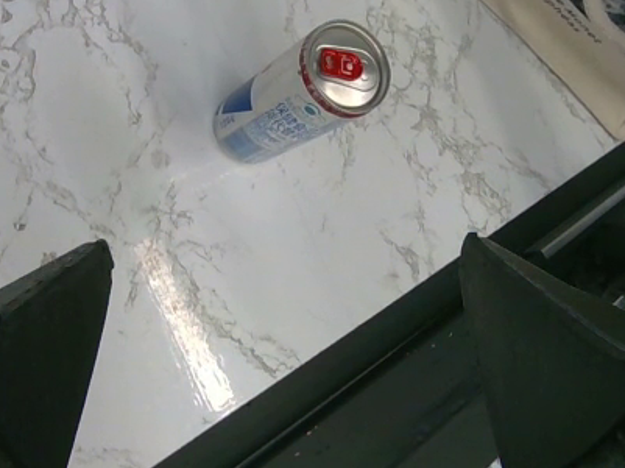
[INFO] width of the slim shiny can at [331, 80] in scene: 4.7 centimeters.
